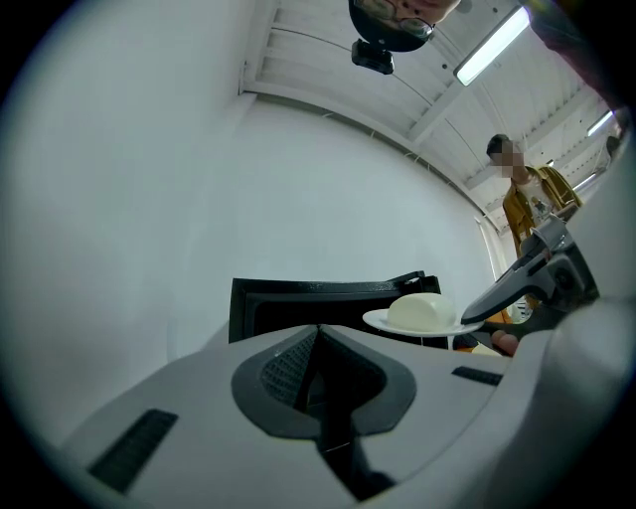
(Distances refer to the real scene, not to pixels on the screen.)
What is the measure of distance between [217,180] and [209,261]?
0.441 m

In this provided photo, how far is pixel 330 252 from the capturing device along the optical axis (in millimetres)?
758

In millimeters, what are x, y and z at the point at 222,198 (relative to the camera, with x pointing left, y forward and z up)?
(464, 642, 270)

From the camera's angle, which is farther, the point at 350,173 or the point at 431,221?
the point at 431,221

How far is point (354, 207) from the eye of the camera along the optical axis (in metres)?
0.923

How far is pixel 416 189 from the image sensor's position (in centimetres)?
136.6

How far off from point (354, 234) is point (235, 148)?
91.5 cm

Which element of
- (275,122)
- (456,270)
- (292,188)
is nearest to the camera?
(292,188)

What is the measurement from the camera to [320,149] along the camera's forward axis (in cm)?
101.5

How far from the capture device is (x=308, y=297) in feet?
0.846

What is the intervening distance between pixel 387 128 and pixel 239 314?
6.758ft

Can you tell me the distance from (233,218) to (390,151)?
5.991ft

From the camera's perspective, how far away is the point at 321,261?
72.4cm

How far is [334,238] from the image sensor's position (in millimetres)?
793

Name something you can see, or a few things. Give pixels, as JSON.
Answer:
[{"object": "person", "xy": [527, 194]}]

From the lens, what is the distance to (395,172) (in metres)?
1.303

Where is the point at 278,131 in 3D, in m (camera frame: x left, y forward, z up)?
(0.289, 0.942, 0.927)

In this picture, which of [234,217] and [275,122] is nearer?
[234,217]
